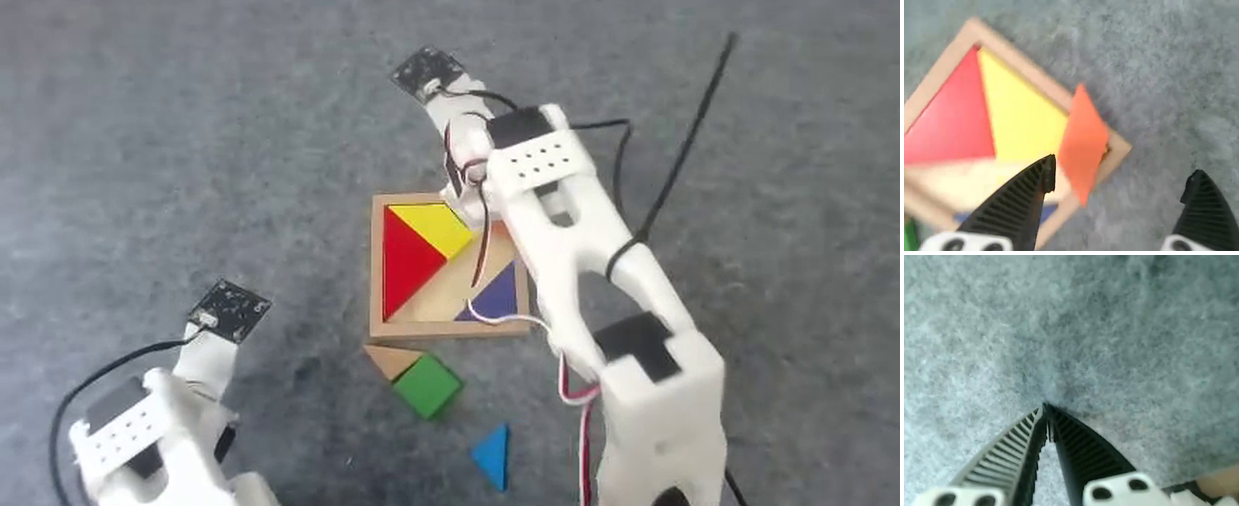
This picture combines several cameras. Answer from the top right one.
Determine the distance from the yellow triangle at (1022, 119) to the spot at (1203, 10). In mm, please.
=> About 134 mm.
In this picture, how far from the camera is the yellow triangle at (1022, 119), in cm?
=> About 14.8 cm.
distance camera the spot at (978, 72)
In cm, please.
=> About 13.9 cm.
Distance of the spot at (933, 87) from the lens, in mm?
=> About 136 mm.
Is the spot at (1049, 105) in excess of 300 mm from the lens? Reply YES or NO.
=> NO.
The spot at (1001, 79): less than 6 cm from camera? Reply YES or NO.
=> NO.
